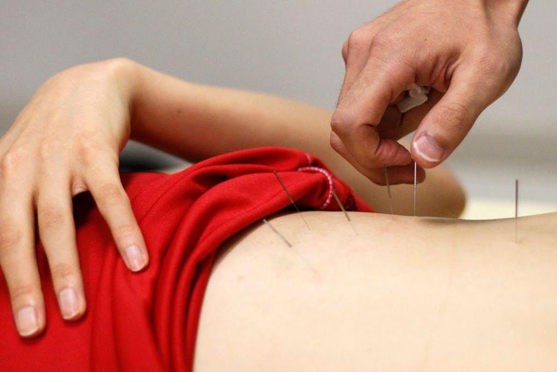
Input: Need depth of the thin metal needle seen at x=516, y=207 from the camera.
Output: ~491 mm
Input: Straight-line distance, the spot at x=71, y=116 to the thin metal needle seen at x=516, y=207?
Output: ~287 mm
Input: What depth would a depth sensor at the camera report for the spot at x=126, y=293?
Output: ~450 mm
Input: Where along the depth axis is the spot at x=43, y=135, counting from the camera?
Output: ~538 mm
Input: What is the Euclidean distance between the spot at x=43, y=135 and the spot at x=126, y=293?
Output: ~143 mm
